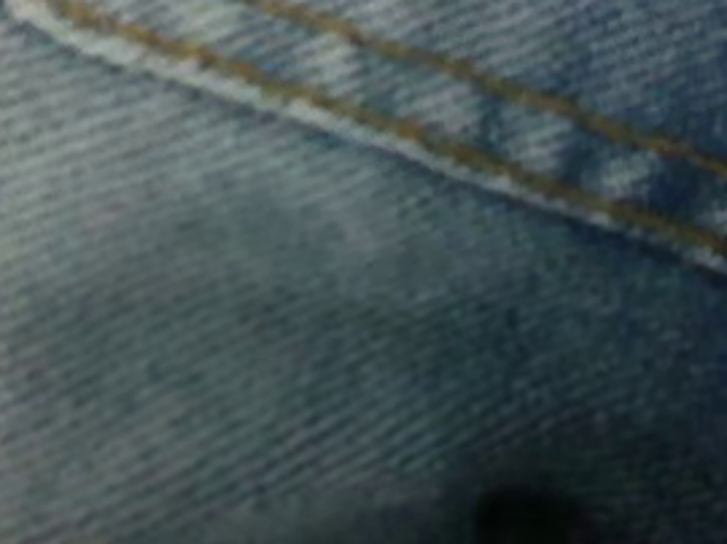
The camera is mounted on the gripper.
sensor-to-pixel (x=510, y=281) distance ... 4.7 in
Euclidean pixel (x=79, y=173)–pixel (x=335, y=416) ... 1.0 in
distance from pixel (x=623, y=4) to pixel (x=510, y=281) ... 0.8 in
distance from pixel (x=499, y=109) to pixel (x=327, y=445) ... 1.1 in
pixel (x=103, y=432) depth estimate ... 4.5 in
